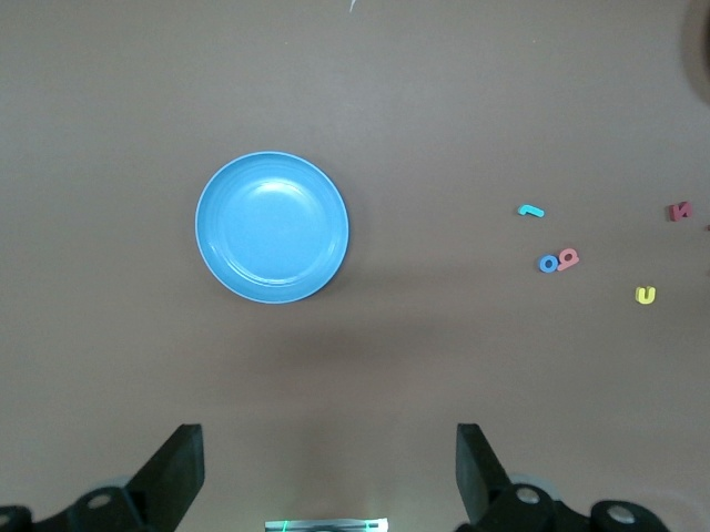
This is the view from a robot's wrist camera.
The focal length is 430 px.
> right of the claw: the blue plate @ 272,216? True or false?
False
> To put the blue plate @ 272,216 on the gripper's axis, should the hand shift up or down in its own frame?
up
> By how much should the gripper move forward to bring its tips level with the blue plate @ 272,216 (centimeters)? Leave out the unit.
41.4
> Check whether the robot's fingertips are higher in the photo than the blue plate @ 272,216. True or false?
False
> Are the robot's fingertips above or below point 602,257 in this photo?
Below
